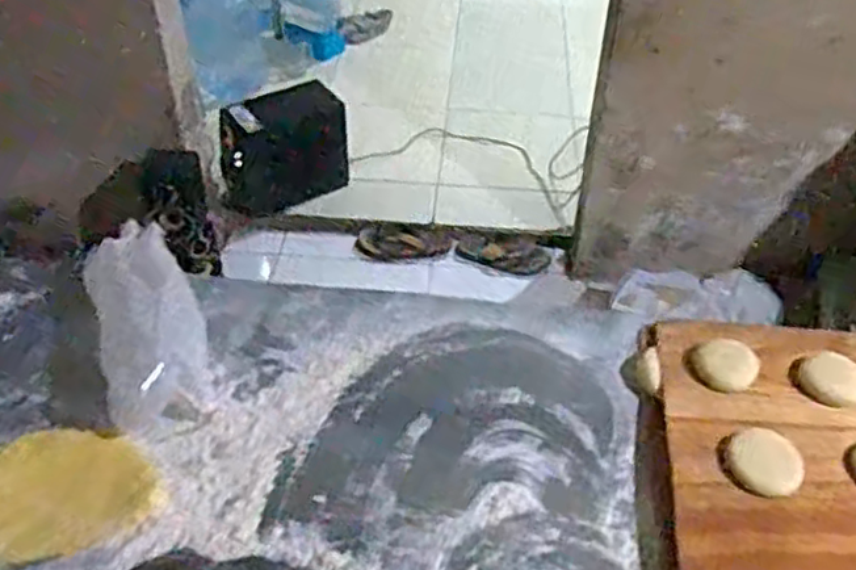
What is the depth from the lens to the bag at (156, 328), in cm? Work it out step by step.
Edge pixels: (127, 223), (166, 425)
Actual span across the view ≈ 17.9 cm
Span in pixels = √((166 - 127)² + (425 - 223)²) = 206 px
Focal length ≈ 840 px
Depth = focal length · actual span / span in pixels = 840 · 17.9 / 206 = 73.0 cm
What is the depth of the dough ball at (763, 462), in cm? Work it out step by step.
Edge pixels: (723, 462), (804, 462)
Actual span across the view ≈ 6.1 cm
Span in pixels = 804 - 723 = 81 px
Depth = focal length · actual span / span in pixels = 840 · 6.1 / 81 = 63.3 cm
